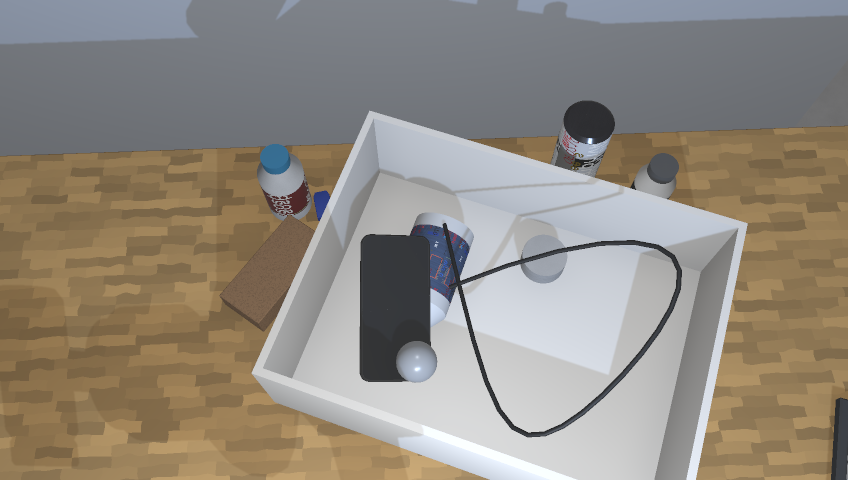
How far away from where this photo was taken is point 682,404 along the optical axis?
770 millimetres

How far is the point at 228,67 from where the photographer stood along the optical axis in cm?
138.3

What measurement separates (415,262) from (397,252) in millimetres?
21

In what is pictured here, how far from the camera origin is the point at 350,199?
836 millimetres

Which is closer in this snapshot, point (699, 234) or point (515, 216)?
point (699, 234)

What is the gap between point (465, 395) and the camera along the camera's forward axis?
822 mm

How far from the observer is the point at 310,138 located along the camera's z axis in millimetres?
1608

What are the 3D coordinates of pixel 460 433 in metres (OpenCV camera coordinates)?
(0.038, 0.199, 0.806)

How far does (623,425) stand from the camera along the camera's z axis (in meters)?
0.809

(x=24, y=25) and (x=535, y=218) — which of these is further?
(x=24, y=25)

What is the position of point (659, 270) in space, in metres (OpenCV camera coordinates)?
(0.264, 0.034, 0.879)

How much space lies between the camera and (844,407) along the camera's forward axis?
2.639 feet

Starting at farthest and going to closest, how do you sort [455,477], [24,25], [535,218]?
[24,25]
[535,218]
[455,477]

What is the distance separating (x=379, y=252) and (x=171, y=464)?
303 millimetres

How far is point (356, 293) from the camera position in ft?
2.852

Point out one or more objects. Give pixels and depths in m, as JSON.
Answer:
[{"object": "cylinder", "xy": [546, 265], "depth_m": 0.857}, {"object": "phone", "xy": [392, 301], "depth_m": 0.781}]

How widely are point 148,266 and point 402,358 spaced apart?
0.336 metres

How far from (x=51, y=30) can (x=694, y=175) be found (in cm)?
102.5
